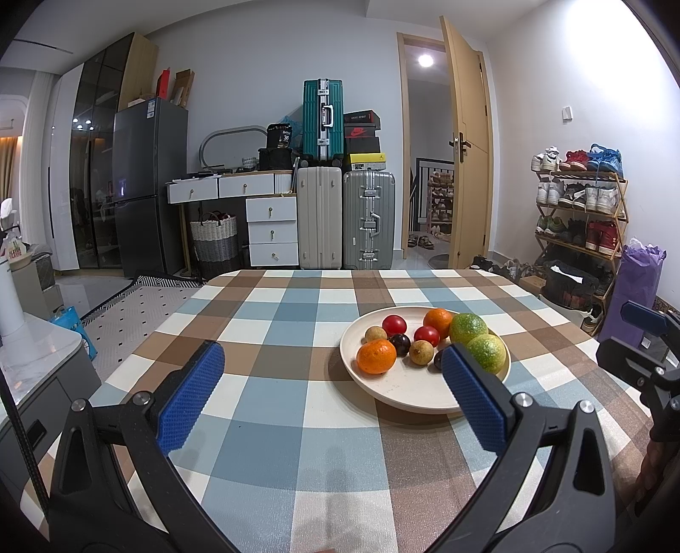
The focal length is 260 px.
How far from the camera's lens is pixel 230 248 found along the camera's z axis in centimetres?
203.2

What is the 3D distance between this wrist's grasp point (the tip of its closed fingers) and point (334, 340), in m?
0.255

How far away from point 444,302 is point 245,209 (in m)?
1.918

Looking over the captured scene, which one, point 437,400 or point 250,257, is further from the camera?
point 250,257

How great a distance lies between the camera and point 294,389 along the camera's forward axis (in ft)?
0.896

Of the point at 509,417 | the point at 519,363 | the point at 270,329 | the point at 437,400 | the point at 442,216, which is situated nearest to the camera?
the point at 509,417

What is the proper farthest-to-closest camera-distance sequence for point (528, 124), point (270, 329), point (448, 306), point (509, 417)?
point (528, 124), point (448, 306), point (270, 329), point (509, 417)

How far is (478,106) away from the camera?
2.025 meters

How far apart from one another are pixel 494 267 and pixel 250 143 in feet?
7.963

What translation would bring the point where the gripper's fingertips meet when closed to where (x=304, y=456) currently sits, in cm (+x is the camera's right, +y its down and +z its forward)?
(-2.4, 13.1, 5.3)

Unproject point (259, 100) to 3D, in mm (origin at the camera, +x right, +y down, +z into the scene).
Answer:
(-656, -1492, 1948)

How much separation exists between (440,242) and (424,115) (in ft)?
5.620

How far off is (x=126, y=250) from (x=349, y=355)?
254.0cm

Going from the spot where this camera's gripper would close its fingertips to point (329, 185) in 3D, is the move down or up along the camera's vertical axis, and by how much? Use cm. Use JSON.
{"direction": "up", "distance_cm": 63.8}

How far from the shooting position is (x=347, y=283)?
61.0cm

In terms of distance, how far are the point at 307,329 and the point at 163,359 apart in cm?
22.8

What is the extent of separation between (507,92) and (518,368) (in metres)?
3.069

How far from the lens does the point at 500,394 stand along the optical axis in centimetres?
6.2

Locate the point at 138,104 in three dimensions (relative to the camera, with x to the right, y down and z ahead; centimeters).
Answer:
(-167.4, -139.1, 144.5)

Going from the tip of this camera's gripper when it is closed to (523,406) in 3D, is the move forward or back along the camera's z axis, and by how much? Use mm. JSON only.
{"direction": "back", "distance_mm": 77}

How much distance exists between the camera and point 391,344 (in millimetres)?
299

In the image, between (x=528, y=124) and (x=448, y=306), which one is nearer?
(x=448, y=306)

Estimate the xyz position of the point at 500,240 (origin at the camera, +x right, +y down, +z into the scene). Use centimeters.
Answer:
(184.2, -28.5, 244.2)

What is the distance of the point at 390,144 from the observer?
212.3 cm

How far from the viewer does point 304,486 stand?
152 mm

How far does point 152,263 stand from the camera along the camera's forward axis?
6.213ft
